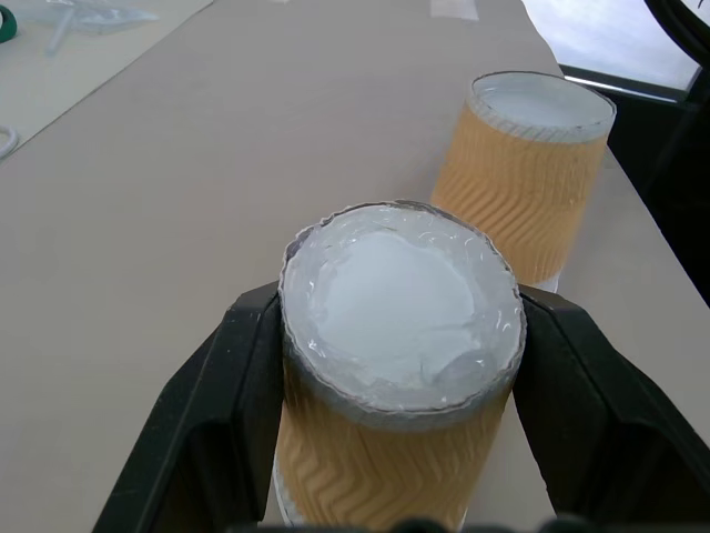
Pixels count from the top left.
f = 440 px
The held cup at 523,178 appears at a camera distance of 146 mm.
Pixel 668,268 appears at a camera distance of 217 mm.
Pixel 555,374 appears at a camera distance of 74 mm.
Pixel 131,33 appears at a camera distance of 417 mm.
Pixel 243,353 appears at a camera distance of 70 mm.
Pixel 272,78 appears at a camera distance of 359 mm.
